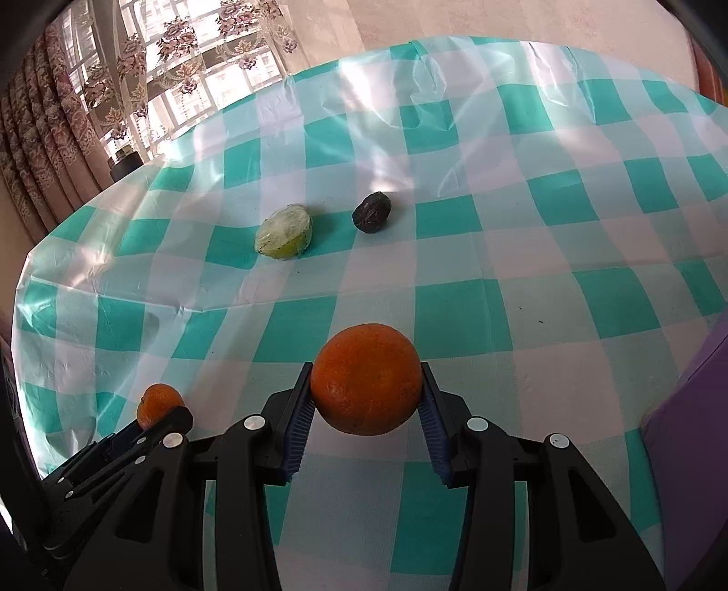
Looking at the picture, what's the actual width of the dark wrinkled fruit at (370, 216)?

4 centimeters

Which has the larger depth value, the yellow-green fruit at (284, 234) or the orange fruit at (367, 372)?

the yellow-green fruit

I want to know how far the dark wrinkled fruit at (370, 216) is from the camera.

23 centimeters

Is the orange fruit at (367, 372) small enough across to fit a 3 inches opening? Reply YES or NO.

YES

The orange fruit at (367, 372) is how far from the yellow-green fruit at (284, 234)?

18 centimeters

